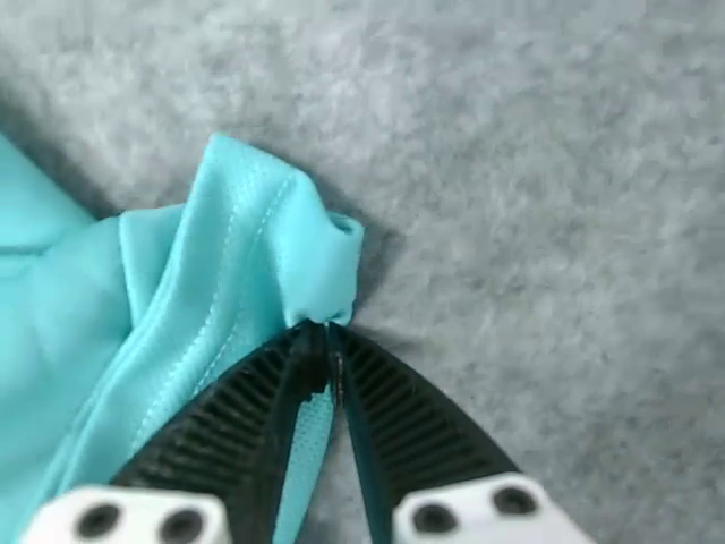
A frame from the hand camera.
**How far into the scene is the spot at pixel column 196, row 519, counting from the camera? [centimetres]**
7.5

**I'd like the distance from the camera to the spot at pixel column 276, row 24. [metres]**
0.104

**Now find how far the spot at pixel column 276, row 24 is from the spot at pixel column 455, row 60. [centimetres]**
3.6

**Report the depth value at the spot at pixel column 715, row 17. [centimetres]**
9.6

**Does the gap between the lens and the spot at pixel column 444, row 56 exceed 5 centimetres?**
Yes

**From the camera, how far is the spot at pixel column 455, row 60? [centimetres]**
10.2

